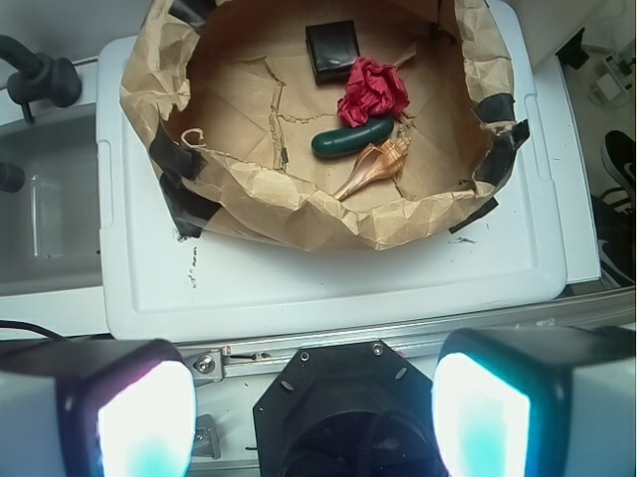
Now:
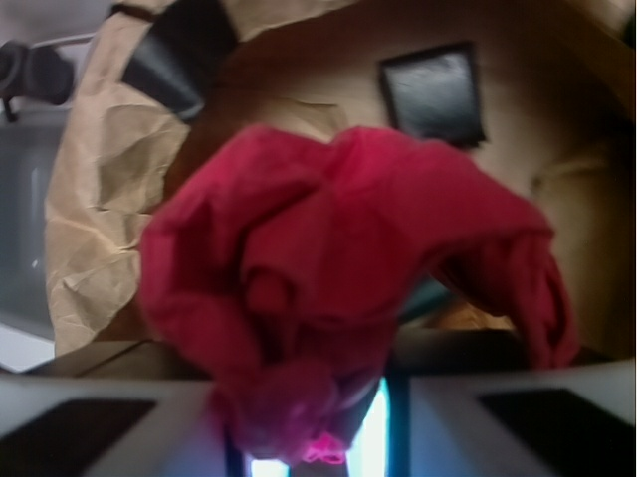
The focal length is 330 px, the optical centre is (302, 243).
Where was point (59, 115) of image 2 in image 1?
[69, 114]
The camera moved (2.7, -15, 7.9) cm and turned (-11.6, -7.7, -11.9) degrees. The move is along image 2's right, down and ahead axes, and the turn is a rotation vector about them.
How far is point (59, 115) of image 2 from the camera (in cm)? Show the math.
In image 1: (69, 114)
Lens distortion: too large to triangulate
Depth by eye ≈ 24.8 cm
